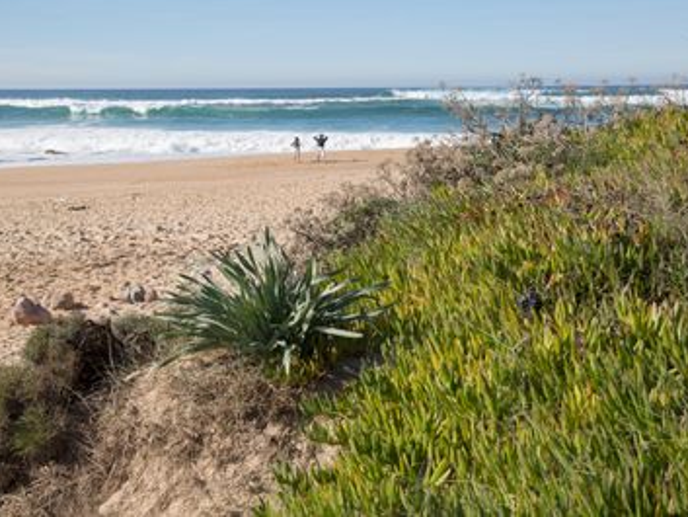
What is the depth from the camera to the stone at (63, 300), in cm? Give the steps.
Opposite edges: (49, 303), (81, 303)
True size parallel to the image plane ≈ 31.2 cm
Size in pixels = 81 - 49 = 32 px
Focal length ≈ 980 px
Distance from the camera = focal length × true size / size in pixels = 980 × 31.2 / 32 = 955.5 cm
